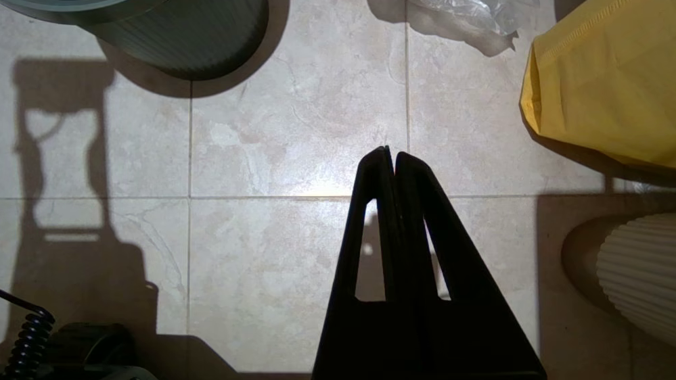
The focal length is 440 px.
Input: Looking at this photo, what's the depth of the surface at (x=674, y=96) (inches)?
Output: Close to 14.4 inches.
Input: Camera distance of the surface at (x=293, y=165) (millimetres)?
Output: The camera is 616 millimetres from the surface at (x=293, y=165).
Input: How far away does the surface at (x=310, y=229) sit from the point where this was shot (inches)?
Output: I'd estimate 24.1 inches.
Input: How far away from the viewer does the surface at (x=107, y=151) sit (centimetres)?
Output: About 62.9 centimetres from the camera.
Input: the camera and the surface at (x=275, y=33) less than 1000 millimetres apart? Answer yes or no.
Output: Yes
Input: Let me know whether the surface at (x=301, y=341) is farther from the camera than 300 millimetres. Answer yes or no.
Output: Yes
